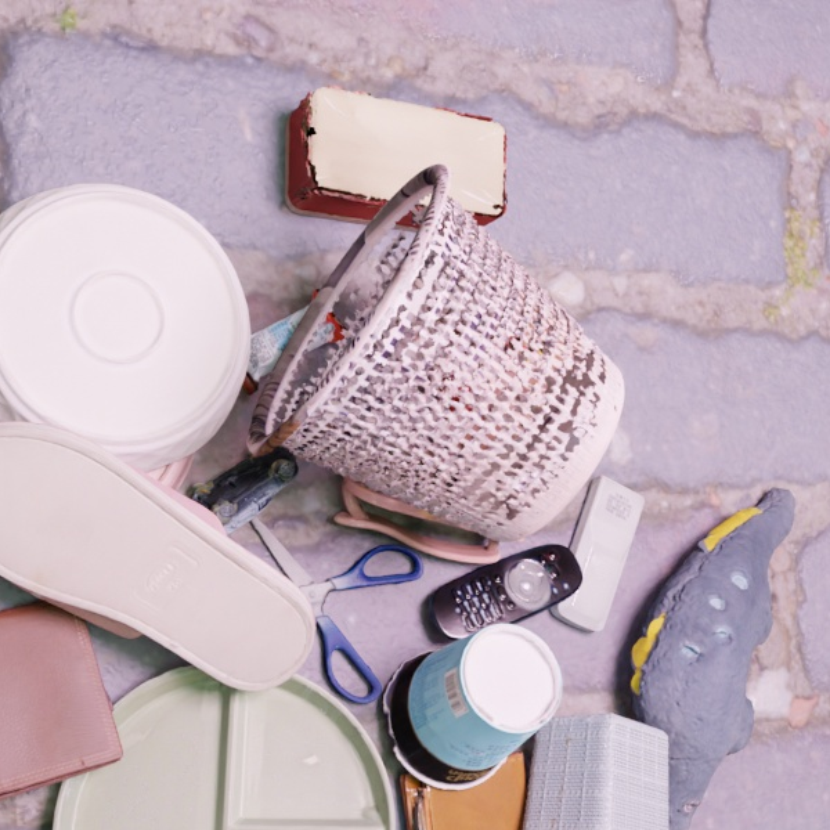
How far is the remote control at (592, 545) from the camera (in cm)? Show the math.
Opposite edges: (620, 484), (573, 627)
Real span across the line of sight ≈ 12.6 cm
Span in pixels = √((620 − 573)² + (627 − 484)²) = 151 px
Focal length ≈ 1270 px
Depth = focal length × real span / span in pixels = 1270 × 12.6 / 151 = 106.0 cm
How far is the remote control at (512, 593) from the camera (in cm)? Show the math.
Opposite edges: (424, 621), (580, 566)
Real span across the line of sight ≈ 13.2 cm
Span in pixels = √((580 − 424)² + (621 − 566)²) = 165 px
Depth = focal length × real span / span in pixels = 1270 × 13.2 / 165 = 101.6 cm
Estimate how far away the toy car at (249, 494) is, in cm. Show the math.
Opposite edges: (200, 505), (293, 456)
Real span across the line of sight ≈ 7.6 cm
Span in pixels = √((293 − 200)² + (505 − 456)²) = 105 px
Depth = focal length × real span / span in pixels = 1270 × 7.6 / 105 = 91.9 cm
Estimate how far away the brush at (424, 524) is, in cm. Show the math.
Opposite edges: (340, 495), (498, 559)
Real span across the line of sight ≈ 13.1 cm
Span in pixels = √((498 − 340)² + (559 − 495)²) = 170 px
Depth = focal length × real span / span in pixels = 1270 × 13.1 / 170 = 97.9 cm
